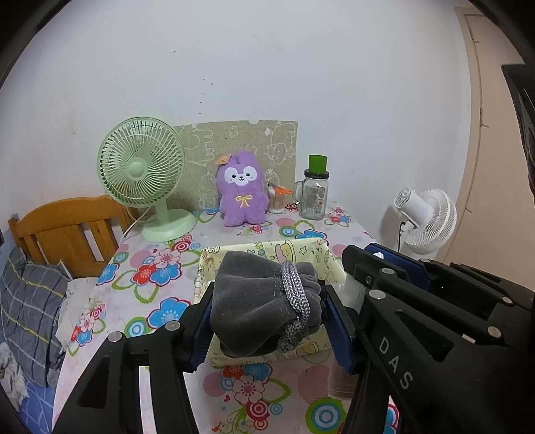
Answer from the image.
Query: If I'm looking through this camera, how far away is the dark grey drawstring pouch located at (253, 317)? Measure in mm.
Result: 82 mm.
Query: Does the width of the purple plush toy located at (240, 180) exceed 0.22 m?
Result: No.
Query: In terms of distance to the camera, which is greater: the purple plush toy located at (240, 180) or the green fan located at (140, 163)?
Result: The purple plush toy.
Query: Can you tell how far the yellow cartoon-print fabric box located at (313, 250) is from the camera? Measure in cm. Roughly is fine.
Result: 34 cm.
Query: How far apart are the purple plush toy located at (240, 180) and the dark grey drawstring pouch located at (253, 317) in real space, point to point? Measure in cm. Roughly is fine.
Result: 50 cm.
